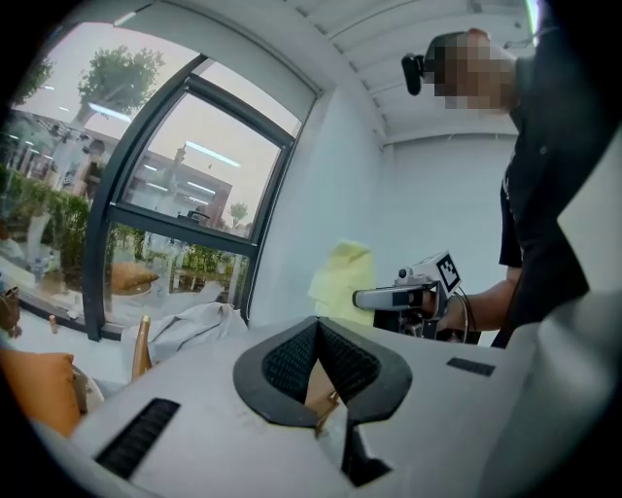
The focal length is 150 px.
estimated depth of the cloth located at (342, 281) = 20.1 cm.
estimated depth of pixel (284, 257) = 73.5 cm.
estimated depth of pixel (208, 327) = 58.8 cm.
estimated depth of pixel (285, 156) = 94.0 cm.
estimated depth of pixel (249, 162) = 81.6 cm.
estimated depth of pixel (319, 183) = 84.1 cm.
